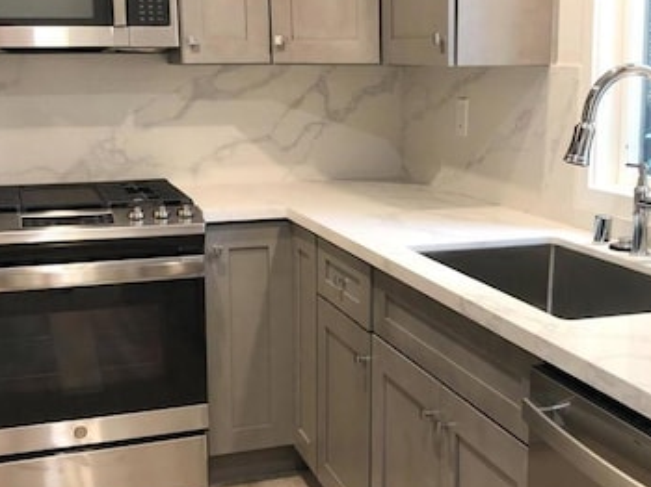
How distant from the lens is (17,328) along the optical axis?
2.77m

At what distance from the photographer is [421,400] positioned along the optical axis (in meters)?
2.13

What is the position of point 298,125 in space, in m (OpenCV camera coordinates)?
(-0.09, -0.42, 3.56)

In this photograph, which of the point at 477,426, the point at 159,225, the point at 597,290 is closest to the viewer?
the point at 477,426

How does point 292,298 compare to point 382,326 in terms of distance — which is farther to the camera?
point 292,298

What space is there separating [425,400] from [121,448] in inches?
46.1

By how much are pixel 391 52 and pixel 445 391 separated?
55.3 inches

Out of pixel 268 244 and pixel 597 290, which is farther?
pixel 268 244

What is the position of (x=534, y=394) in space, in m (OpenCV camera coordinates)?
(0.35, 0.25, 1.64)

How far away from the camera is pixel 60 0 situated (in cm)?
290

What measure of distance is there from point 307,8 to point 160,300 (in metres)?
1.02

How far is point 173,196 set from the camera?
10.1ft

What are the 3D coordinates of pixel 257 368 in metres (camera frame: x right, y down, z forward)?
(-0.21, 0.39, 3.09)

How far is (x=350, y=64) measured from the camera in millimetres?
3224

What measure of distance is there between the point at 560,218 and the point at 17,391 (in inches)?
61.4

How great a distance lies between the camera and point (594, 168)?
255 cm

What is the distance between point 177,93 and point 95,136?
31cm

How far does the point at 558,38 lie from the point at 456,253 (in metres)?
0.70

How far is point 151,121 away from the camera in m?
3.42

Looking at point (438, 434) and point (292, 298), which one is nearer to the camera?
point (438, 434)

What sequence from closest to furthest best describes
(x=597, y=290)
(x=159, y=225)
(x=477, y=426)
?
(x=477, y=426) < (x=597, y=290) < (x=159, y=225)

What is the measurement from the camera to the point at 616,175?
8.40ft

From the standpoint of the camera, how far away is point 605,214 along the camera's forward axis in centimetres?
246
